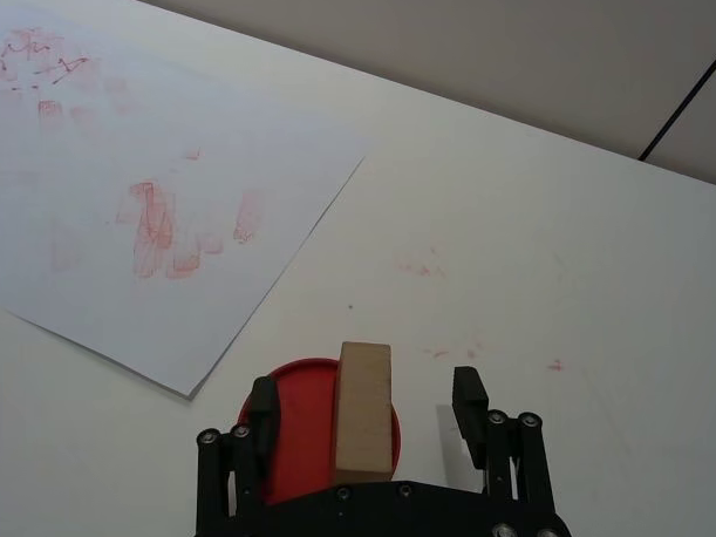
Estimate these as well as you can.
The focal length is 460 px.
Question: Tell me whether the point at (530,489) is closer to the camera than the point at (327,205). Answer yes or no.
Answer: Yes.

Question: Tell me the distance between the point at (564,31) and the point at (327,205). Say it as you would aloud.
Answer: Two hundred twenty-four millimetres.

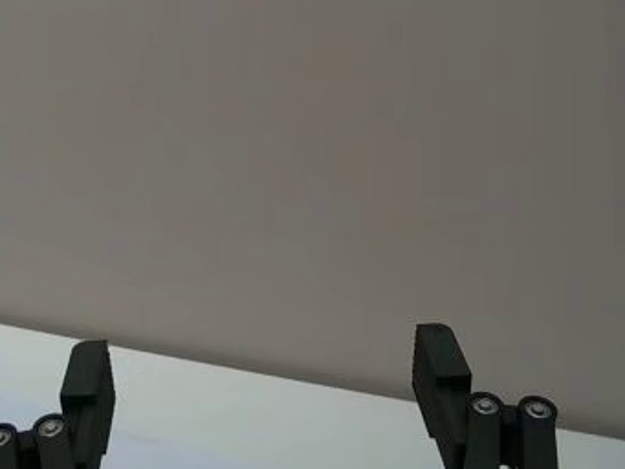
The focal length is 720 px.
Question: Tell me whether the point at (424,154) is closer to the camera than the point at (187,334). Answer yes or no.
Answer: Yes.

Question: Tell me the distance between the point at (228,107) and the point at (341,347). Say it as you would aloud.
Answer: One hundred seventy-one millimetres.

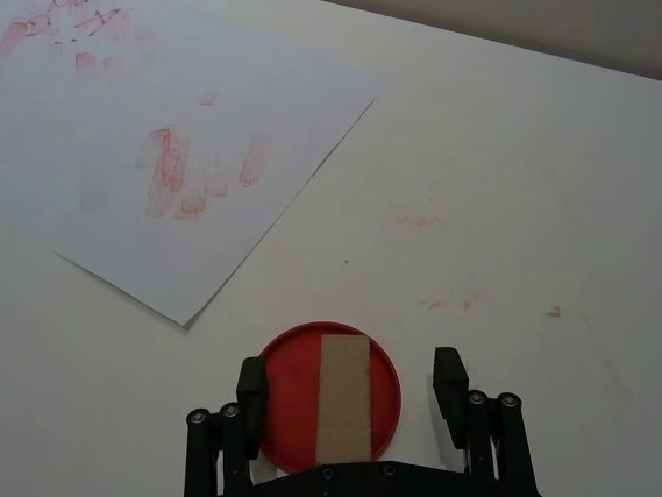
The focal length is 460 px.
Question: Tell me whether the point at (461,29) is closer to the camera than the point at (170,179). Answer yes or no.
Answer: No.

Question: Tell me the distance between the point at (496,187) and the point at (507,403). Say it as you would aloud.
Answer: One hundred fifty-four millimetres.

